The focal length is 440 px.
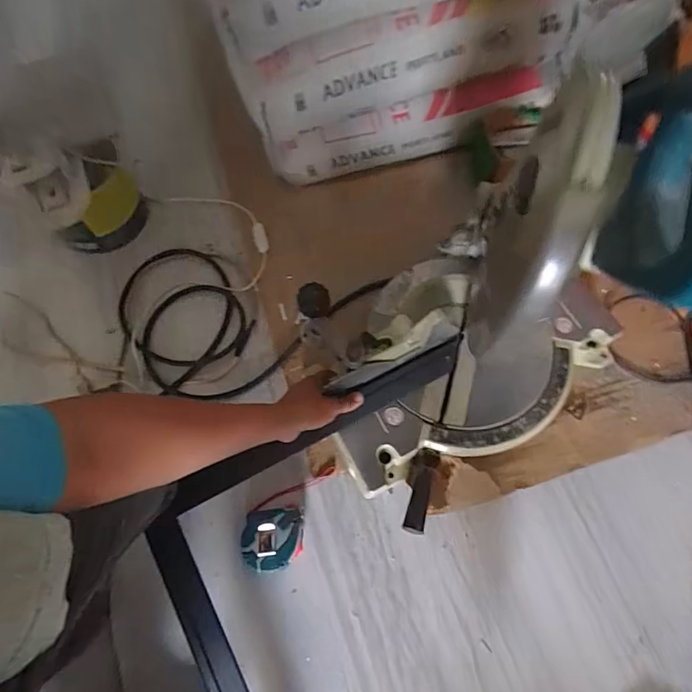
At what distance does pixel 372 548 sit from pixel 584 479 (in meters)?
0.326

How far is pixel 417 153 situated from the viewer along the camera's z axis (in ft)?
2.792

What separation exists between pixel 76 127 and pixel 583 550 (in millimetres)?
1025

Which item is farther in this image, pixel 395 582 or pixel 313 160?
pixel 313 160

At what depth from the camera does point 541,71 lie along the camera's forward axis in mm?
777

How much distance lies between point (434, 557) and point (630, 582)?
0.273m

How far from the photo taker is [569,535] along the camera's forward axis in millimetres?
626

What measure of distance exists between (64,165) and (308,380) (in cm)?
45.7

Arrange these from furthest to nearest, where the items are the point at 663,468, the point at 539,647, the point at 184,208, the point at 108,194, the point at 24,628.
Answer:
the point at 184,208 → the point at 108,194 → the point at 663,468 → the point at 539,647 → the point at 24,628

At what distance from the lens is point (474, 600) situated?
60.4 cm

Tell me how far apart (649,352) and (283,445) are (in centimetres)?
66.4

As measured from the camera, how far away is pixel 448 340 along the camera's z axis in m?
0.640

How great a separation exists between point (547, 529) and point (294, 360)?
0.446 m

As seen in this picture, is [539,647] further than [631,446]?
No

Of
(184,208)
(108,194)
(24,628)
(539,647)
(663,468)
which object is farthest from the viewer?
(184,208)

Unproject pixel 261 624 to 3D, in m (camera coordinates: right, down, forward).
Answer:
(-0.111, 0.368, 0.581)

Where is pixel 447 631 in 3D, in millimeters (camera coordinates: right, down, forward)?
(136, 383, 588)

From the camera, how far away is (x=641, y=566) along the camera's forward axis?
0.612 meters

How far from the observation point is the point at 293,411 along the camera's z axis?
528mm

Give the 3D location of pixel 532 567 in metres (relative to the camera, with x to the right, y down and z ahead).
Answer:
(0.258, 0.305, 0.608)

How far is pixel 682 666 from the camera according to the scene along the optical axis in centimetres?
56.5

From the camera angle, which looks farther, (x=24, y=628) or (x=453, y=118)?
(x=453, y=118)

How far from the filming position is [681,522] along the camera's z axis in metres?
0.630
